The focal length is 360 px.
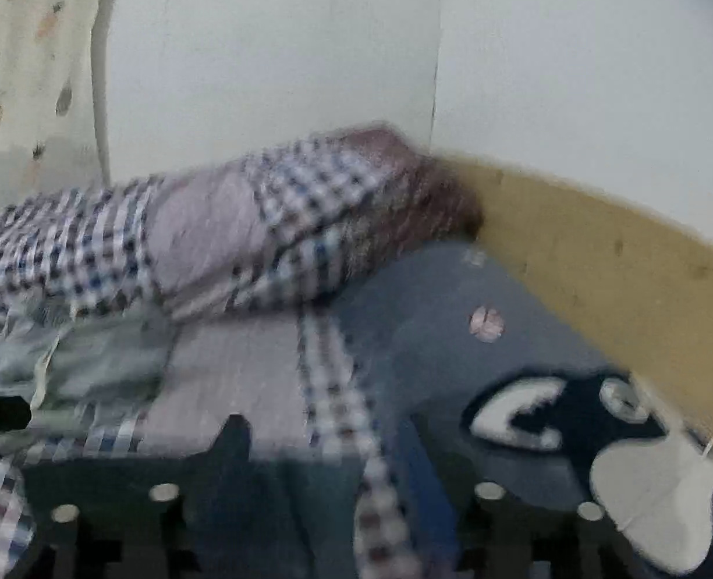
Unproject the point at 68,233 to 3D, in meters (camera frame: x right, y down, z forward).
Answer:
(-0.607, -0.143, 0.577)

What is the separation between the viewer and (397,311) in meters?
0.638

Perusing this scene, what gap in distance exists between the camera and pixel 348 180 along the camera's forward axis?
683 mm

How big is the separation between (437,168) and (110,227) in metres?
0.704

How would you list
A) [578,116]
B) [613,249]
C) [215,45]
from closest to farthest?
[613,249] → [578,116] → [215,45]

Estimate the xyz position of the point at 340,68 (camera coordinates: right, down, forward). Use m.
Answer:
(-0.037, -0.707, 0.983)

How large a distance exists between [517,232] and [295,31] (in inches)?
34.75

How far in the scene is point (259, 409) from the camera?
51.0 cm

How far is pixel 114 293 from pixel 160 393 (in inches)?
10.21

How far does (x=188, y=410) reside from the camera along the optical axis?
1.556ft

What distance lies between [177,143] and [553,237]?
3.408 ft

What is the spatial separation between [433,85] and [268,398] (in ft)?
3.658

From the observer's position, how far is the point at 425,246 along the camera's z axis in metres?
0.759

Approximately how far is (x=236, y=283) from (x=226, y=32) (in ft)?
2.707

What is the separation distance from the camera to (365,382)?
1.933 ft

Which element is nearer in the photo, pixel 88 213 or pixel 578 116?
pixel 578 116

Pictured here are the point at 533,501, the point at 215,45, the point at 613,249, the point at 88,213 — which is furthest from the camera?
the point at 215,45

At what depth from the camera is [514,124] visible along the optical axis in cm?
74.4

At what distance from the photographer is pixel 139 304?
0.612m

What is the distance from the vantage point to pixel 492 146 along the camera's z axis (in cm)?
83.9

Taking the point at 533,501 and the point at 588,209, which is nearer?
the point at 533,501

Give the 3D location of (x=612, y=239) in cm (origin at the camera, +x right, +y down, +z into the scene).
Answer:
(40.8, -9.1, 45.8)

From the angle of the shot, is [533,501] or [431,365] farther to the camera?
[431,365]
